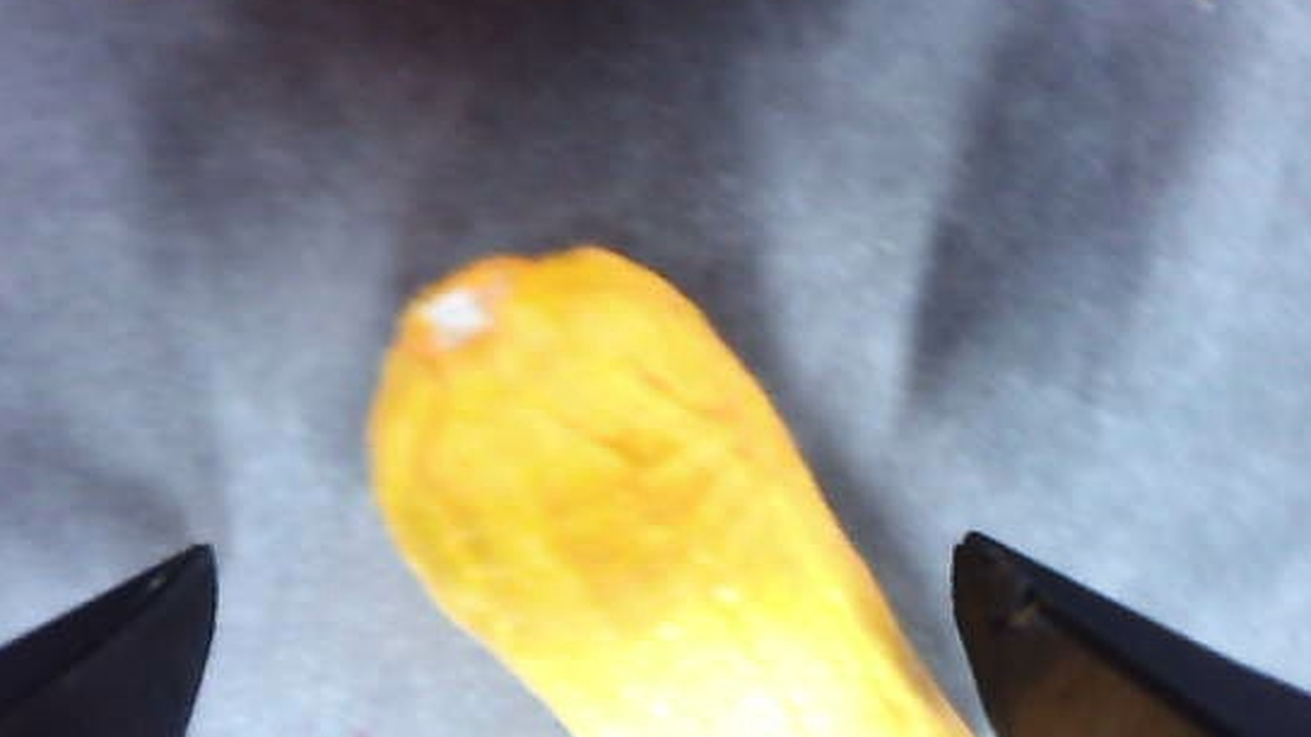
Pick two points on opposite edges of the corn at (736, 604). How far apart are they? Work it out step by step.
Actual size ≈ 3.6 cm
Endpoints: (555, 715), (846, 539)
Apparent size = √((846 - 555)² + (715 - 539)²) = 340 px
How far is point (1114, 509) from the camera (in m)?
0.17
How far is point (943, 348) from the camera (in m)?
0.16
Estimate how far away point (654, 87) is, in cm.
13.6
